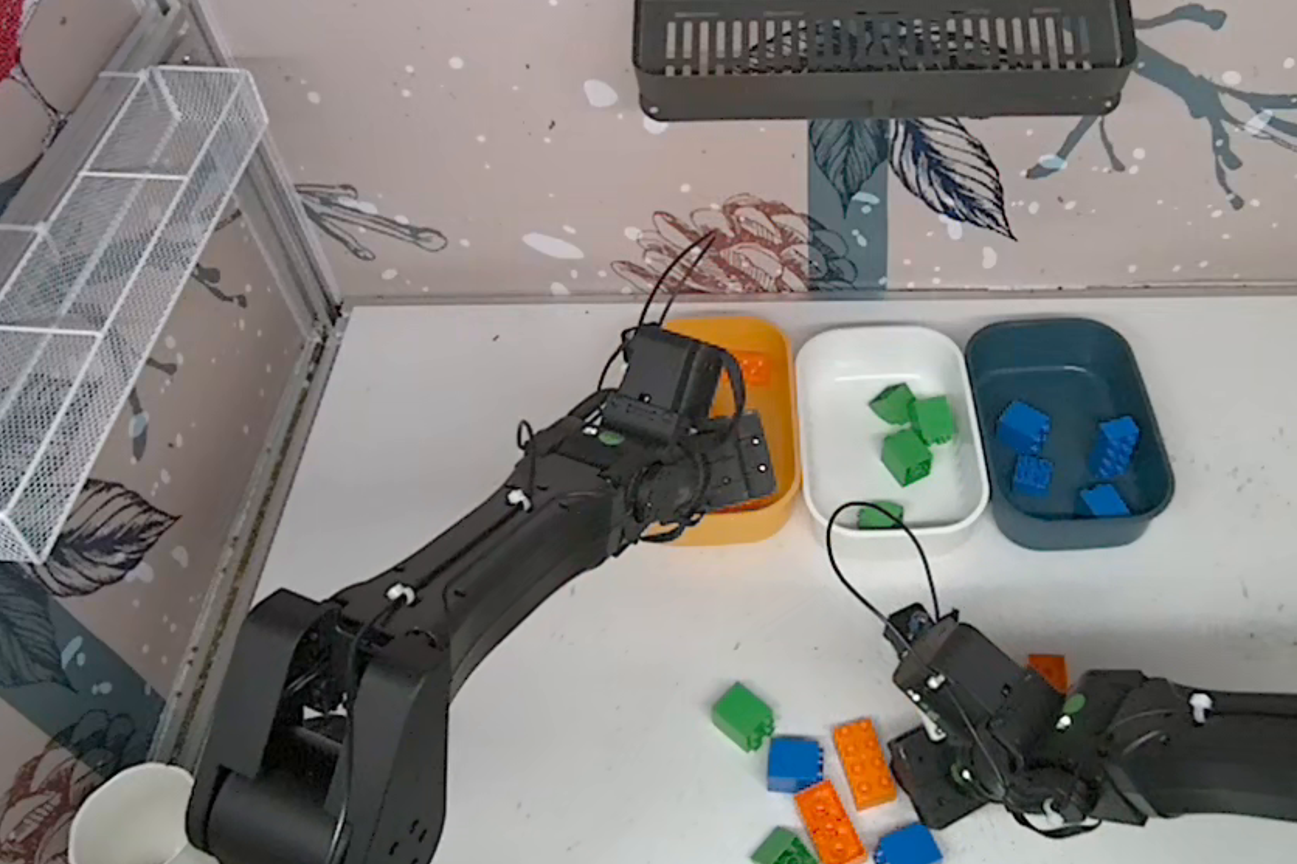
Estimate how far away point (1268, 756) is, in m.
0.543
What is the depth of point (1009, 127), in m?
1.135
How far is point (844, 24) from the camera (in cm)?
108.8
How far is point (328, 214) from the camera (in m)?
1.191
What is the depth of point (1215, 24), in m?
1.045
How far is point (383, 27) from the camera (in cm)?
102.8
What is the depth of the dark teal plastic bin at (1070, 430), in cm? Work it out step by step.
Physical span ~ 17.0 cm
Opposite edges: (980, 446), (1160, 413)
Apparent span = sqrt((1160 - 980)**2 + (446 - 413)**2) = 183 px
Focal length ~ 1130 px
Depth = focal length * physical span / apparent span = 1130 * 17.0 / 183 = 105.0 cm
